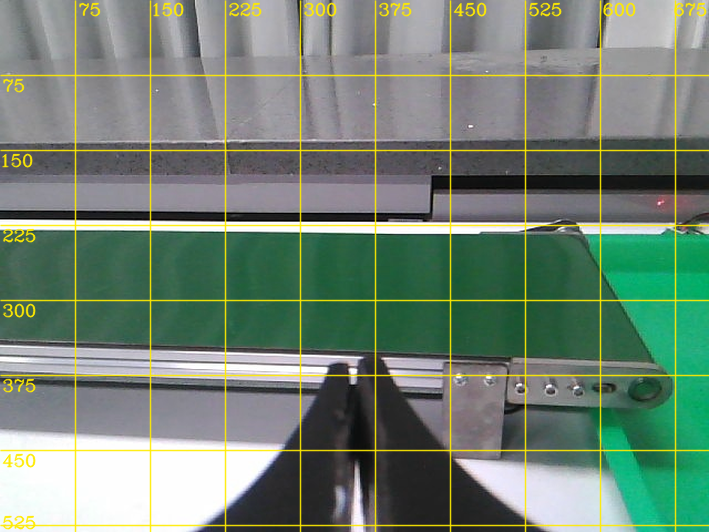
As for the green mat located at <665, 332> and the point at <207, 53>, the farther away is the point at <207, 53>.
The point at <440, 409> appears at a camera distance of 32 cm.
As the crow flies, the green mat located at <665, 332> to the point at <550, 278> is 13 cm.
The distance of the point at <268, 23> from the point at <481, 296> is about 98 cm.
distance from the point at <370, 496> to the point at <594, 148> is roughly 54 cm
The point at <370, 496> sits 8 cm from the camera.
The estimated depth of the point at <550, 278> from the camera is 36 cm.
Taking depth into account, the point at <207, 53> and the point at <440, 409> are 109 cm apart.
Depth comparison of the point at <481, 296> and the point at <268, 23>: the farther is the point at <268, 23>.
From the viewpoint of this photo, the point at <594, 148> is 54 cm away.
